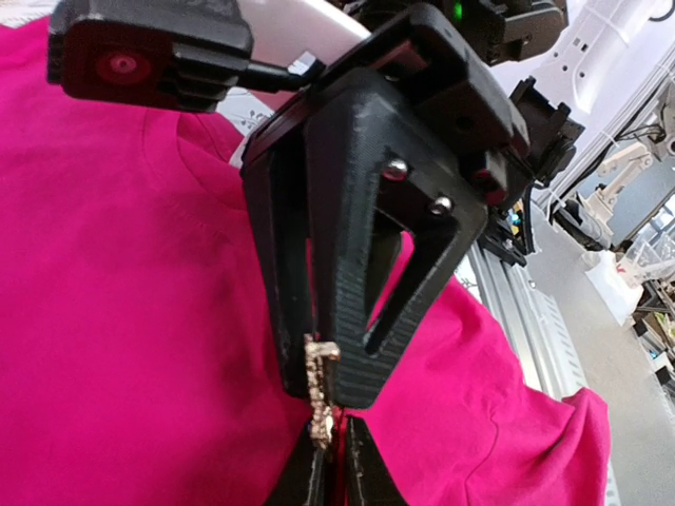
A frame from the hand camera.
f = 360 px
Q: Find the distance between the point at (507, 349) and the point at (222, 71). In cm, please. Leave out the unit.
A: 19.4
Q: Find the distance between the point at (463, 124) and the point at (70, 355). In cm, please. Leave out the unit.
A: 13.9
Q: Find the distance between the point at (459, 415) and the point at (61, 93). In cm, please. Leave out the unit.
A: 26.9
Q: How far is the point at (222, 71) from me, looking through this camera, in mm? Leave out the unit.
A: 78
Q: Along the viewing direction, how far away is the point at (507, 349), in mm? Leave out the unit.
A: 184
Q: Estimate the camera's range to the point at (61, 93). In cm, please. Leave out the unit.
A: 15.1
